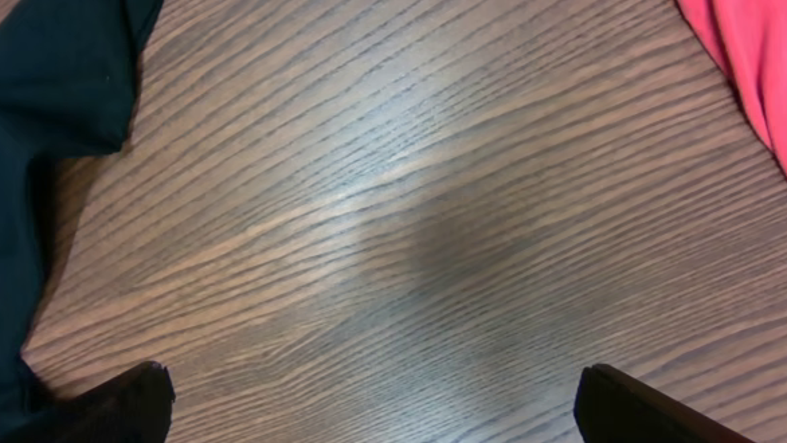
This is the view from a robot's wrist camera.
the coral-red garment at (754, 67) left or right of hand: Right
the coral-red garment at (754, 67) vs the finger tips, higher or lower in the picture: Higher
